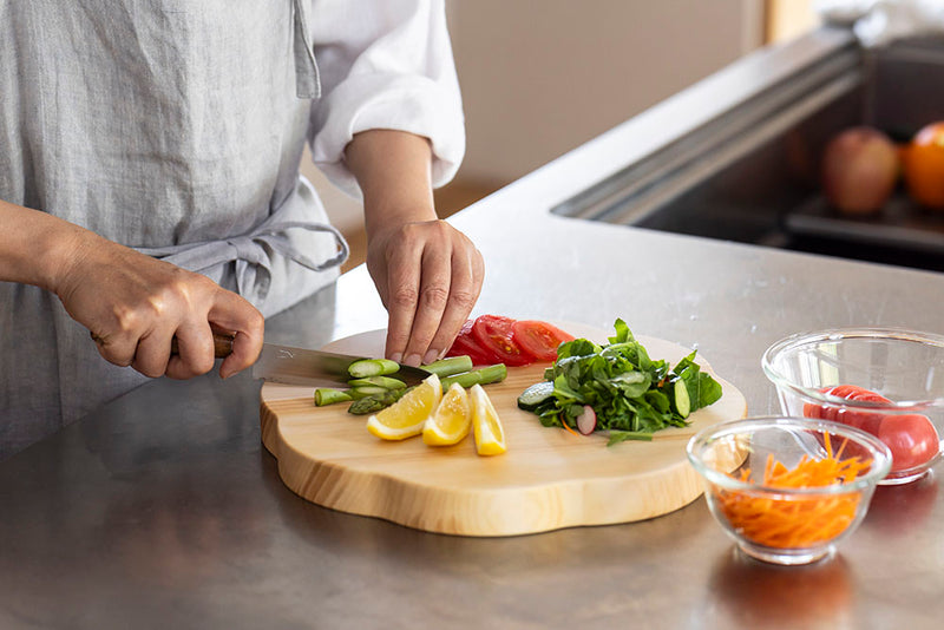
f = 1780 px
Prompt: I want to know how far the glass bowl located at 786,483 is from the camera. Measure in centimeters. Round it. Leave out the unit.
Response: 106

Prompt: distance camera the kitchen knife
Measure in centimeters. Round it. Leave out the unit.
Response: 126

Prompt: i need the depth for the lemon wedge located at 407,412
Measure in centimeters. Round it. Leave out the unit.
Response: 118

Prompt: Estimate the distance from the camera to the tomato slice on board located at 499,340. Measure in centimeters. Round it. Leave out the unit.
Response: 131

Prompt: Along the viewing direction, how far away is the spot at 217,458, in centimeters? Round it. Leave out the unit.
Response: 121

Prompt: How far from the camera would you say the spot at 589,425 is, in centimeters? Round it. Leave out the unit.
Response: 117

Prompt: Which is nearest the camera out of the spot at 251,98 and the spot at 240,503?
Response: spot at 240,503

Prompt: Judging from the image, how far is the spot at 589,425 from the glass bowl located at 786,483, in centimeters? Round it. Leave out the unit.
Response: 16

